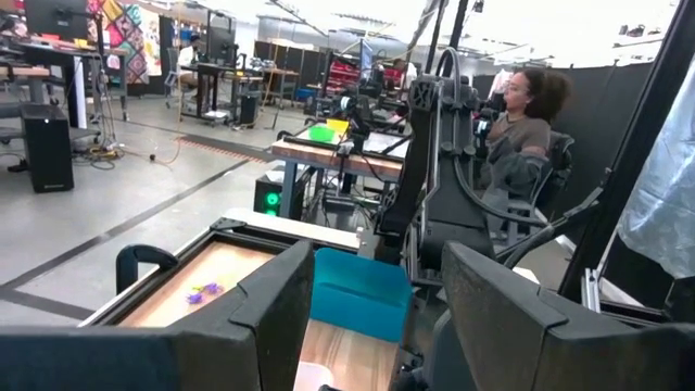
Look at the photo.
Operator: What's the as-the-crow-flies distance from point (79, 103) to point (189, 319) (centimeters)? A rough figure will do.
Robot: ~461 cm.
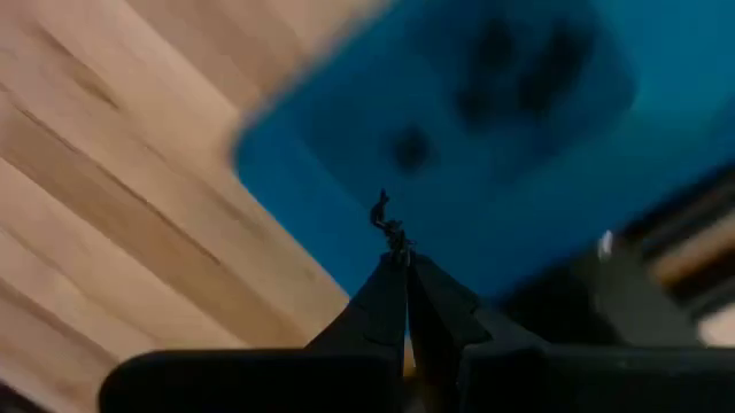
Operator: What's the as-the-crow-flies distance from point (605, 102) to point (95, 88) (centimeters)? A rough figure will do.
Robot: ~28 cm.
